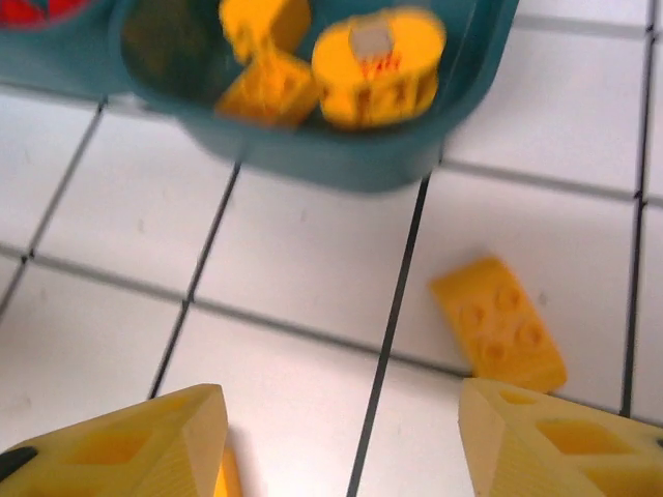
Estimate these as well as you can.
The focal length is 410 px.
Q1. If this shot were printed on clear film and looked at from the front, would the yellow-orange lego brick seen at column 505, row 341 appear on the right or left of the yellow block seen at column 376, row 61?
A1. Right

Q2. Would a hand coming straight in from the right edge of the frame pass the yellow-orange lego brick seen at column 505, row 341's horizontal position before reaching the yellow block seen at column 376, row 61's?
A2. Yes

